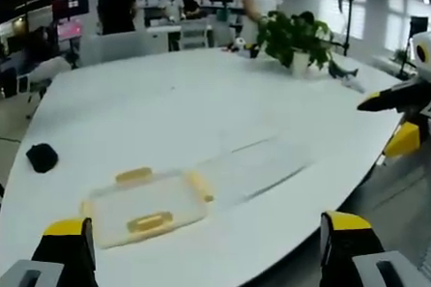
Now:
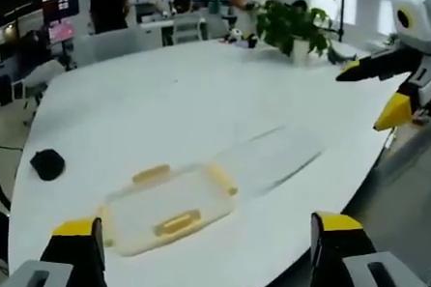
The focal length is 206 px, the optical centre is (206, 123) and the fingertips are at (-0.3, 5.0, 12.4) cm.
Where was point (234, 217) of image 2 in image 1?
[208, 222]
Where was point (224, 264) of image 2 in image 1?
[191, 265]
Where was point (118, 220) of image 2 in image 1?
[99, 215]
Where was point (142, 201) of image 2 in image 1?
[123, 200]
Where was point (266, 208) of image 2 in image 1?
[241, 216]
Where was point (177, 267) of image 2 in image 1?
[146, 263]
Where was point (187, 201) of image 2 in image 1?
[162, 204]
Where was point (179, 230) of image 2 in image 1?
[151, 229]
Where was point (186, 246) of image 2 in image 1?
[158, 245]
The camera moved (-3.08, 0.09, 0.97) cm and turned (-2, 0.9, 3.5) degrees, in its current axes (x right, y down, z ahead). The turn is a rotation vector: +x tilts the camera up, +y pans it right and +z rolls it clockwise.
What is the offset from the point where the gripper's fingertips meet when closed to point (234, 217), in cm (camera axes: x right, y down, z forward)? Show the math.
Match in image 1: (208, 222)
Lens distortion: too large to triangulate
Depth by eye ≈ 25.5 cm
Right of the camera ≈ 3.8 cm
Down from the camera ≈ 12.7 cm
From the fingertips = (right, down, depth) − fingertips = (3.8, 12.7, 25.5) − (-0.3, 5.0, 12.4) = (4.1, 7.7, 13.1) cm
Between the fingers? no
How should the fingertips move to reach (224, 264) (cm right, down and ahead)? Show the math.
Match in image 1: (191, 265)
Lens distortion: too large to triangulate
Depth by eye ≈ 19.8 cm
Right of the camera ≈ 2.1 cm
Down from the camera ≈ 16.4 cm
From the fingertips = (right, down, depth) − fingertips = (2.1, 16.4, 19.8) − (-0.3, 5.0, 12.4) = (2.4, 11.4, 7.4) cm
Between the fingers? no
